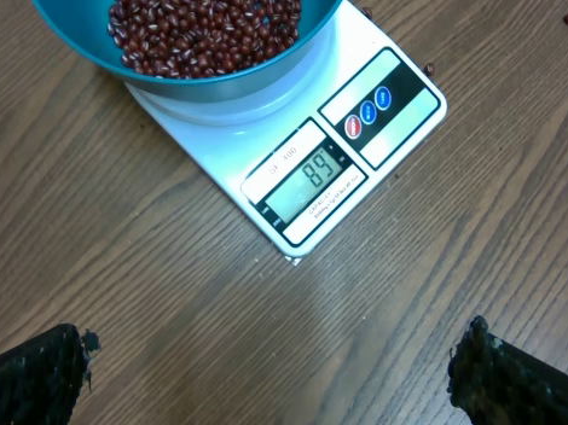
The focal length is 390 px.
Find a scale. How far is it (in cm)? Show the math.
Position in the image: (297, 146)
Edges: (211, 176), (372, 23)
Size in the image = √((372 − 211)² + (176 − 23)²) = 222 px
True size ≈ 15.1 cm
Depth = focal length × true size ÷ size in the image = 390 × 15.1 ÷ 222 = 26.5 cm
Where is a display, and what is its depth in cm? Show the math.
Position in the image: (314, 173)
Edges: (276, 212), (331, 157)
Size in the image = √((331 − 276)² + (212 − 157)²) = 78 px
True size ≈ 5.1 cm
Depth = focal length × true size ÷ size in the image = 390 × 5.1 ÷ 78 = 25.5 cm
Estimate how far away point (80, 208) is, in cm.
26.9
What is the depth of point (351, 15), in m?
0.267
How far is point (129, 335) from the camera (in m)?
0.256
